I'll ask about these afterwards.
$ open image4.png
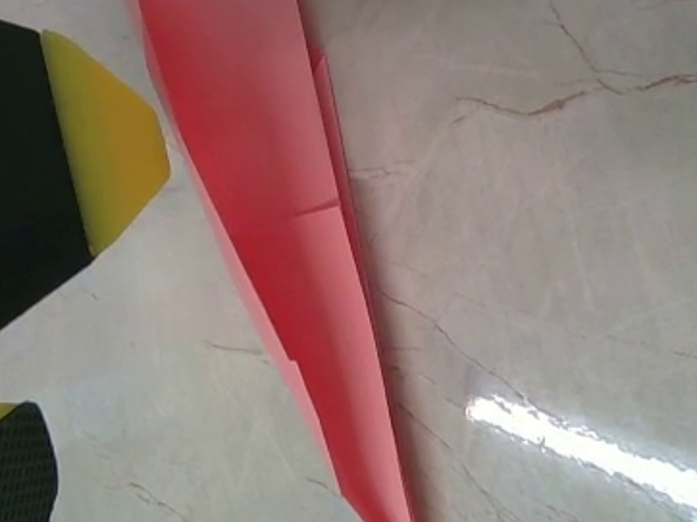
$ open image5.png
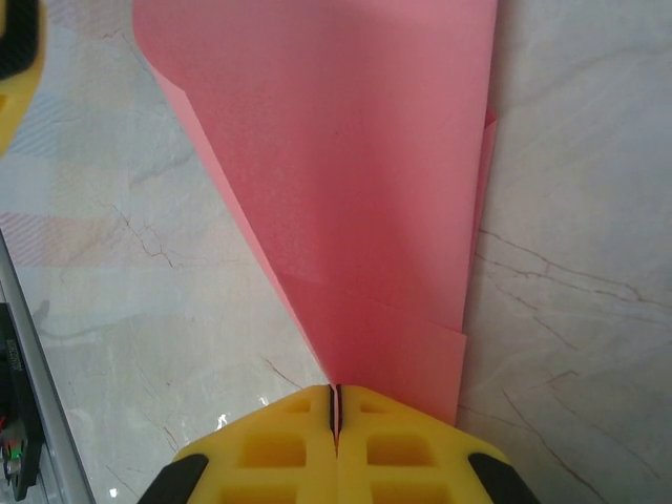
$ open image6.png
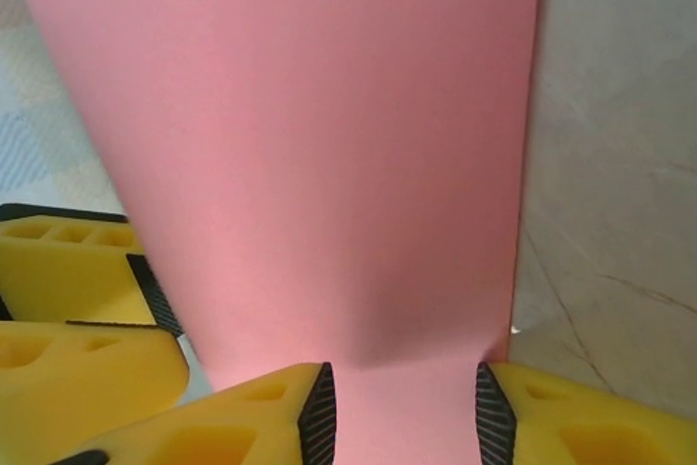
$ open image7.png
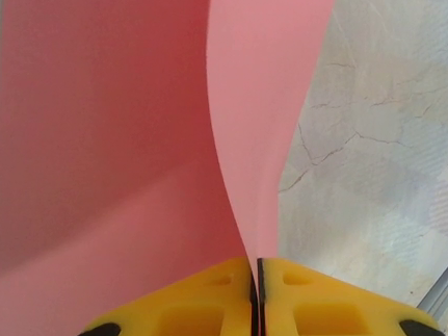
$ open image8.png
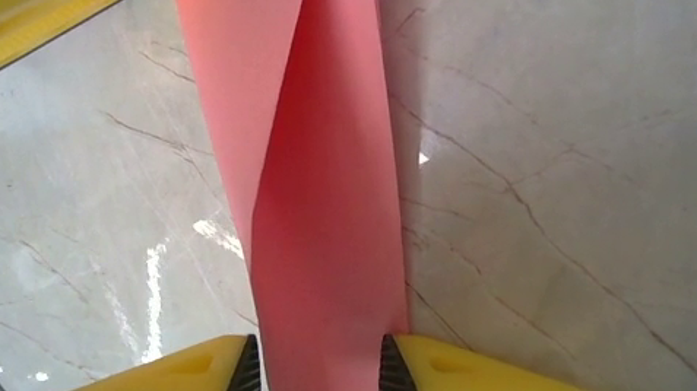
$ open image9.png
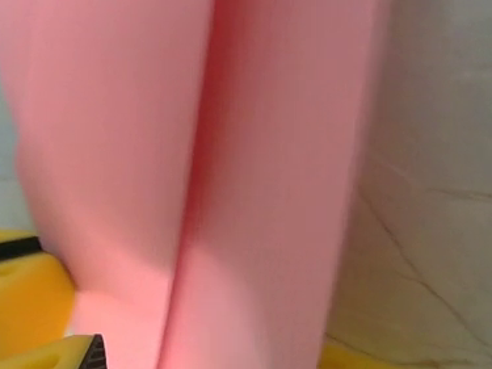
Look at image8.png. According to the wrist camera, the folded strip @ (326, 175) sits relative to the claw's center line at three centimetres up.
